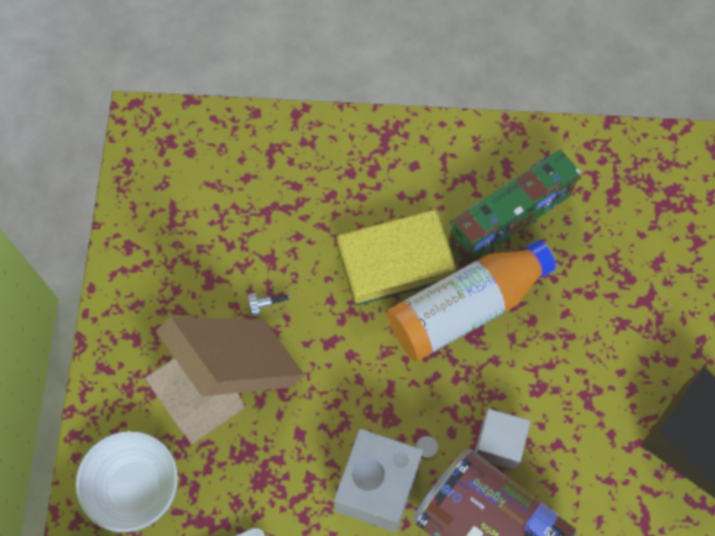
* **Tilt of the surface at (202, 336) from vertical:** 30 deg
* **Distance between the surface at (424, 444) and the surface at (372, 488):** 8 cm
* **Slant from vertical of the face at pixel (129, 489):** 90 deg
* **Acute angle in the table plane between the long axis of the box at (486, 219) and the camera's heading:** 56 deg
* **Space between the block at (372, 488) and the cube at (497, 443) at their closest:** 5 cm
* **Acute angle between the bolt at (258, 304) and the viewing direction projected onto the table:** 78 deg
